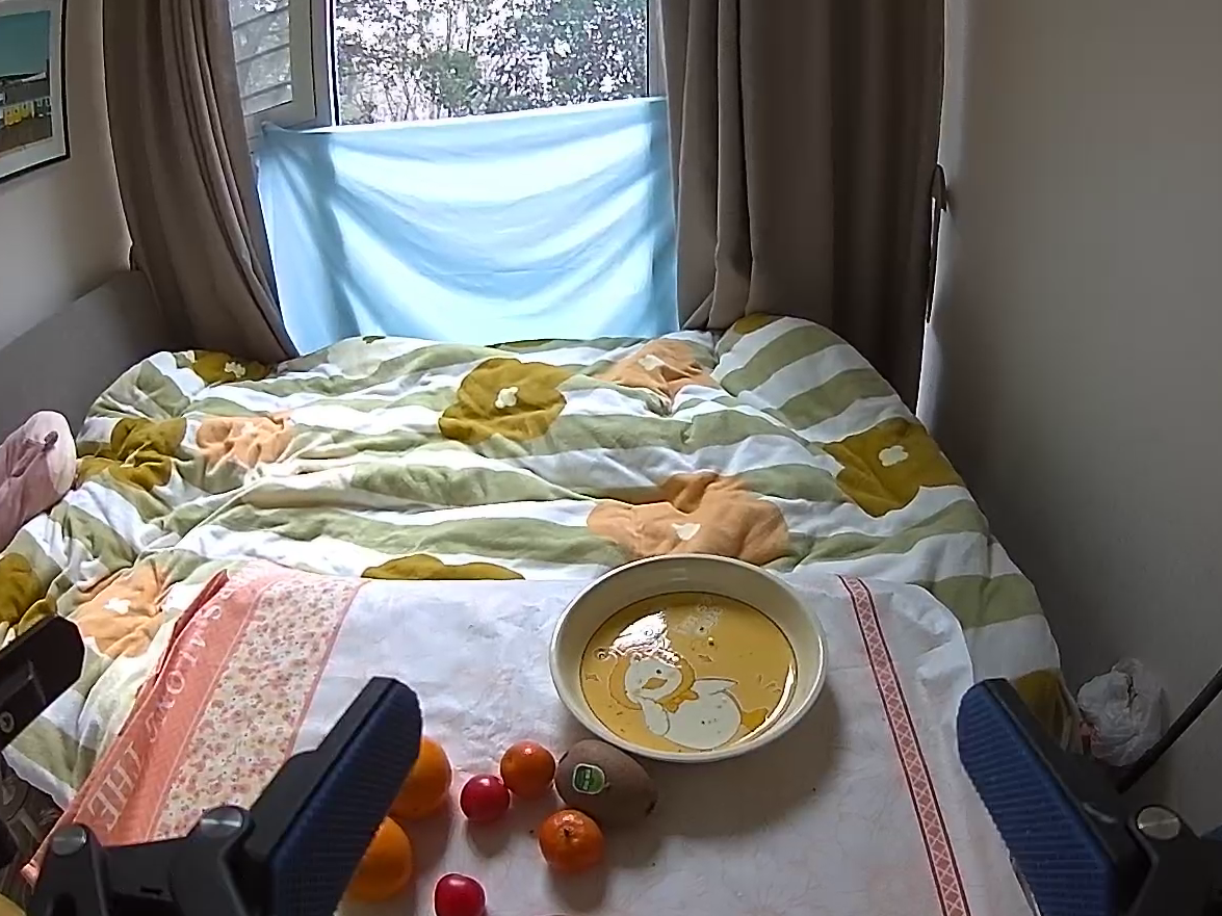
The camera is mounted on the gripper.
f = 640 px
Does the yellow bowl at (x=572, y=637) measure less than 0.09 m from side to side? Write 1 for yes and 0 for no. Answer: 0
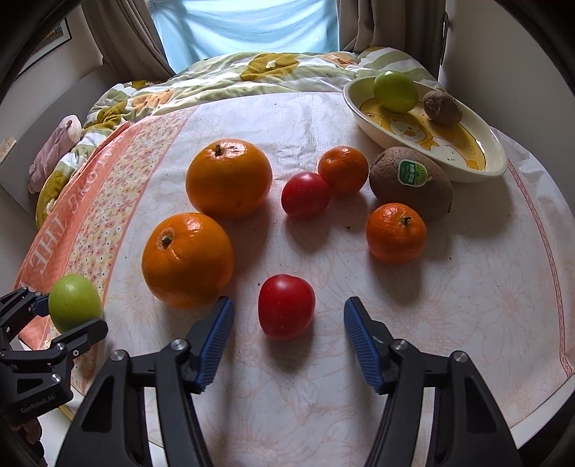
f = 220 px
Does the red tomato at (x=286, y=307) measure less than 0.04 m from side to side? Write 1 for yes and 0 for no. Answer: 1
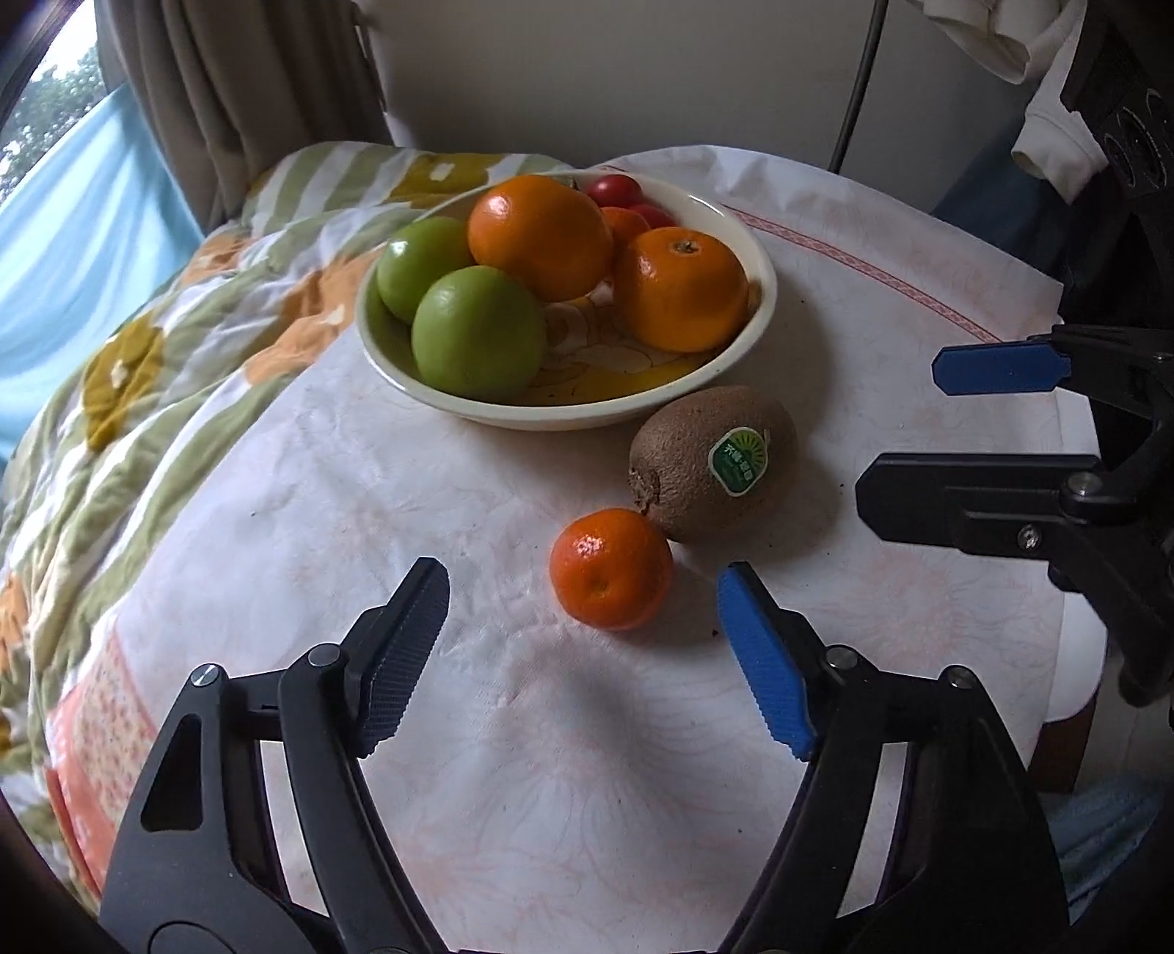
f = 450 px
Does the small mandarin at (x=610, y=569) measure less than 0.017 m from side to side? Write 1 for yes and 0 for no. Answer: 0
